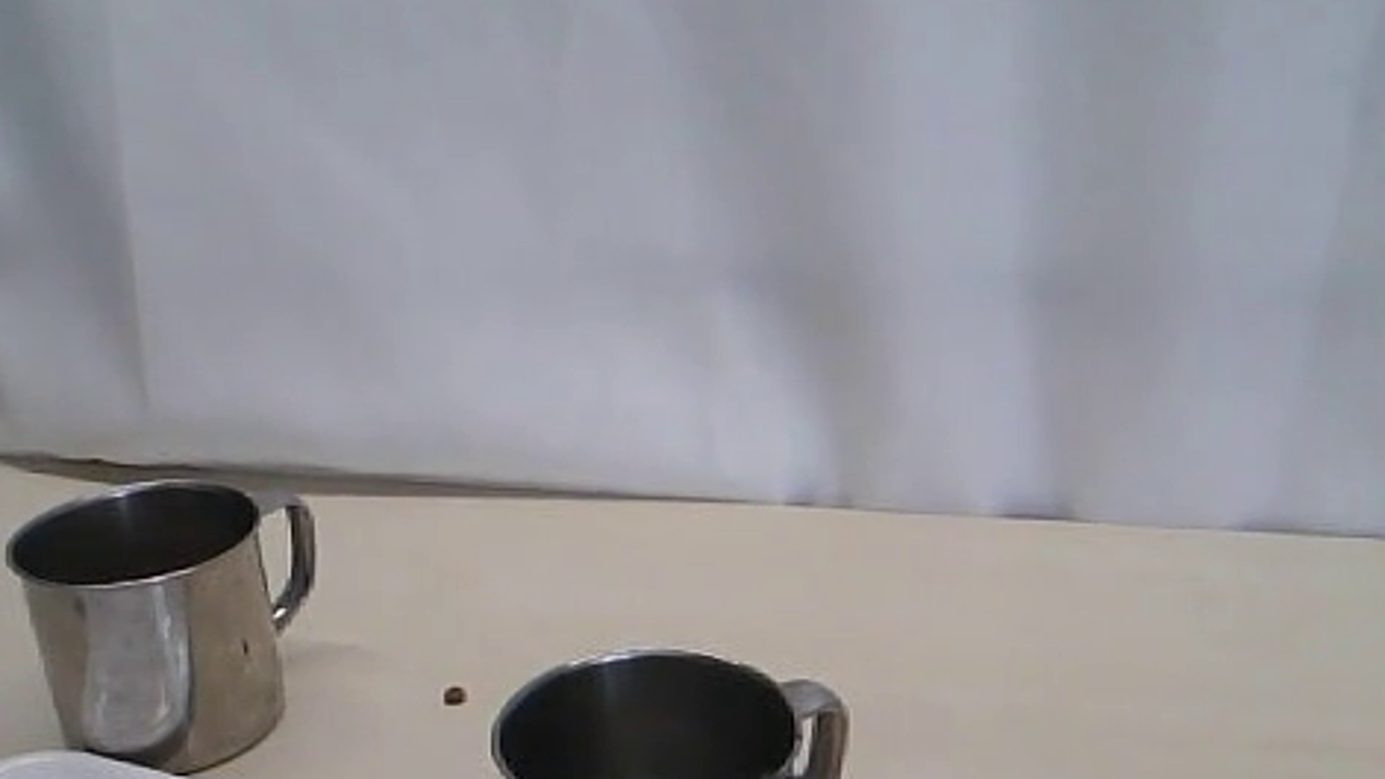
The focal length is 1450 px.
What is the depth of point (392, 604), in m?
0.647
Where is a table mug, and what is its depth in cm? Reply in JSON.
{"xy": [154, 615], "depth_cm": 49.8}
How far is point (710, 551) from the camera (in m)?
0.689
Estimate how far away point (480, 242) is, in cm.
68.3
